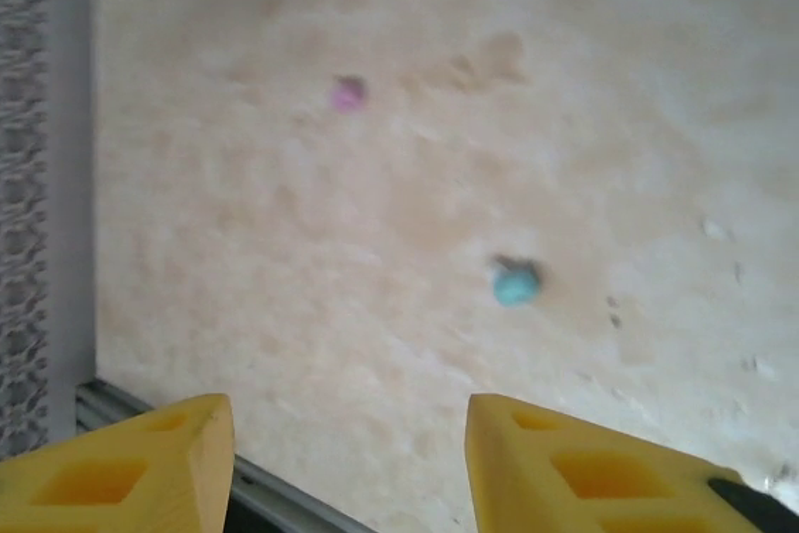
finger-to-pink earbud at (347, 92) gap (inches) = 10.8
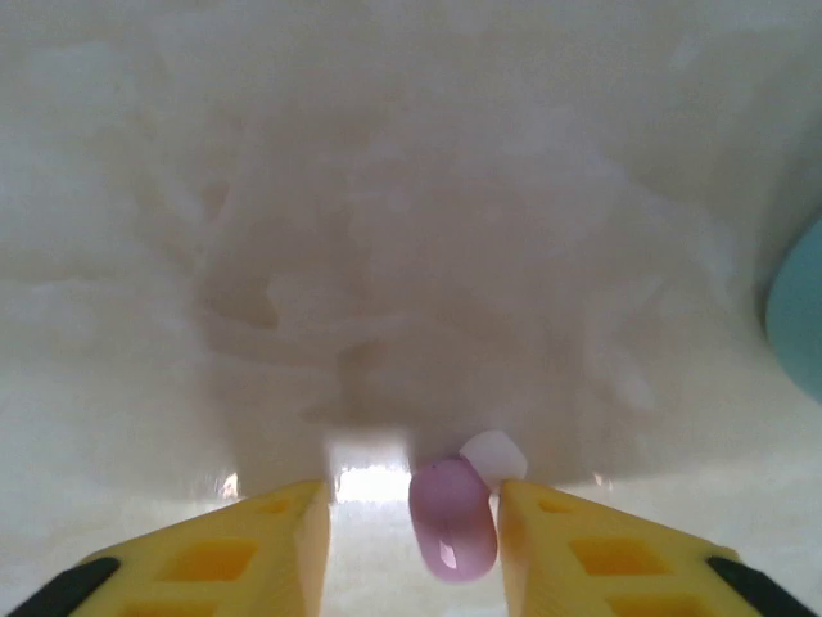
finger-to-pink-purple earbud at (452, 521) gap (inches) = 0.4
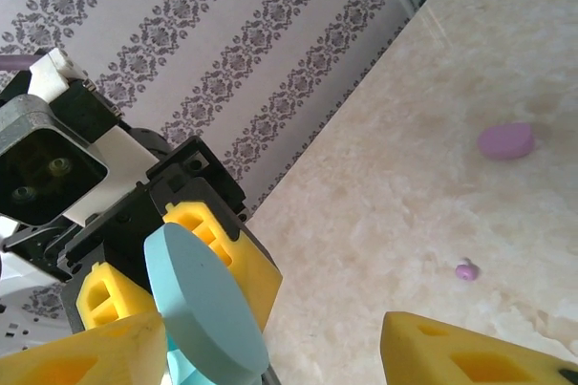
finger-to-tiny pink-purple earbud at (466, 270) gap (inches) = 15.4
